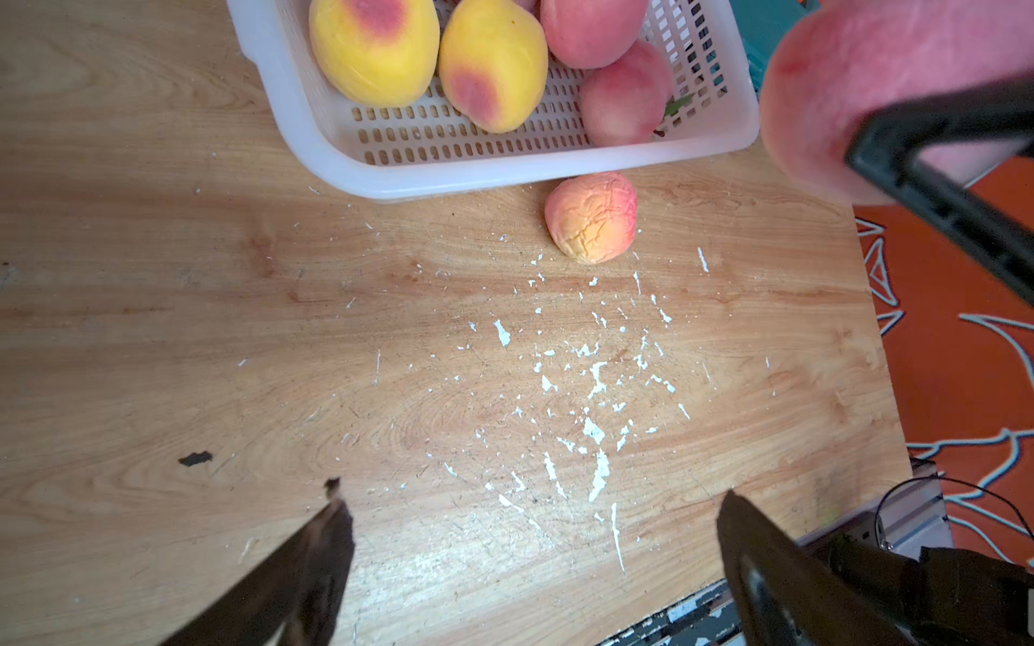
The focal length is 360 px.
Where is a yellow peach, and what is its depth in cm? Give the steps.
Location: (375, 39)
Edges: (314, 53), (437, 53)
Size in pixels = 437 - 314 = 123 px
Real size ≈ 7.0 cm
Distance from the camera = focal length · real size / size in pixels = 360 · 7.0 / 123 = 20.5 cm
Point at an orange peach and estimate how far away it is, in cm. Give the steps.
Location: (590, 207)
Edges: (548, 229), (636, 208)
Size in pixels = √((636 - 548)² + (229 - 208)²) = 90 px
Real size ≈ 6.7 cm
Distance from the camera = focal length · real size / size in pixels = 360 · 6.7 / 90 = 26.8 cm
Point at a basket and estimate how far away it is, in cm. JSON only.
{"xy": [414, 151], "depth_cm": 27.2}
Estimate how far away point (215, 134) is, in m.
0.224
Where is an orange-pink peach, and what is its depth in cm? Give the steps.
Location: (590, 30)
Edges: (545, 34), (637, 34)
Size in pixels = 637 - 545 = 92 px
Real size ≈ 6.5 cm
Distance from the camera = focal length · real size / size in pixels = 360 · 6.5 / 92 = 25.4 cm
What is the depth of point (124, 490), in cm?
18.4
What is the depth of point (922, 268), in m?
0.568
